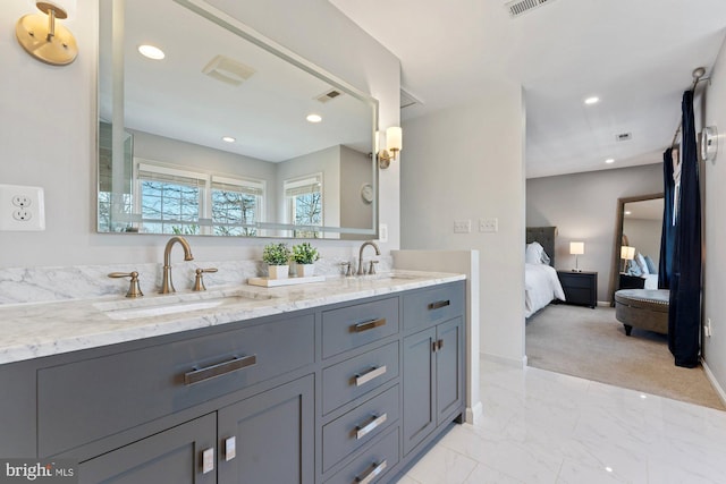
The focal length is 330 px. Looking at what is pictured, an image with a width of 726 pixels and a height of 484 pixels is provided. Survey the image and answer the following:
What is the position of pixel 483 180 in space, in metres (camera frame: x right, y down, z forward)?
(1.15, -0.59, 3.11)

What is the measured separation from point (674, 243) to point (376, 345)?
171 inches

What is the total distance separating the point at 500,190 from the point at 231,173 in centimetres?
242

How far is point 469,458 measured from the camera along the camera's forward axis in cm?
165

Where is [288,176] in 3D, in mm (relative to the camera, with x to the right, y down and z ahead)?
(-383, -340, 1679)

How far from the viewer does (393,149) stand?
2270mm

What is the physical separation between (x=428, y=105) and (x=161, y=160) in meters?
2.73

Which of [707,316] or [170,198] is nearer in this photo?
[170,198]

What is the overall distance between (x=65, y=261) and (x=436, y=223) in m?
2.96

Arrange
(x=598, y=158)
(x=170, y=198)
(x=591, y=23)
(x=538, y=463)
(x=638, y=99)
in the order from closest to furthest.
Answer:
(x=170, y=198), (x=538, y=463), (x=591, y=23), (x=638, y=99), (x=598, y=158)

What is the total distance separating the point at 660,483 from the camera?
4.88ft

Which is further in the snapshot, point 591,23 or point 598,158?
point 598,158

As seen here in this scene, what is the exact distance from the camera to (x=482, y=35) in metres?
2.22

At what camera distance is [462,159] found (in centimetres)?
325

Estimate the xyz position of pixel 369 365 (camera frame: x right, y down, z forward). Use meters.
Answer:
(0.02, 0.49, 1.28)

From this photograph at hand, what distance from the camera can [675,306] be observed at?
2975 mm

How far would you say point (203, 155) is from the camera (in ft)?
4.50

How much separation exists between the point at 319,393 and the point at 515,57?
8.79ft

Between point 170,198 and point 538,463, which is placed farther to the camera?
point 538,463

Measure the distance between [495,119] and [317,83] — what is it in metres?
1.93

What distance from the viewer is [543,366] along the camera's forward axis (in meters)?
2.90

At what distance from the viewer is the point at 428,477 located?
1520 mm

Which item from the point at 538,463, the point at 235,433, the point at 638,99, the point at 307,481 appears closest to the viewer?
the point at 235,433
